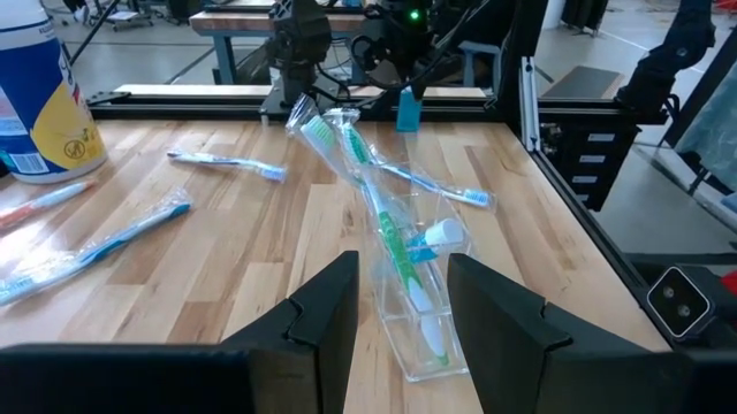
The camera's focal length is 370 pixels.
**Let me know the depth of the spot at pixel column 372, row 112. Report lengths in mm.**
647

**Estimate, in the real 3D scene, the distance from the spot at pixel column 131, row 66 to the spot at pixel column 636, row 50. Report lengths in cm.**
530.5

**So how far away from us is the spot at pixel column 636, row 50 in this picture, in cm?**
409.8

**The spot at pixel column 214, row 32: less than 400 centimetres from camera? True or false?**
true

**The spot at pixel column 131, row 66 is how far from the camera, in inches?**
140.9

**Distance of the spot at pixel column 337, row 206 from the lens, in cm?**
44.7

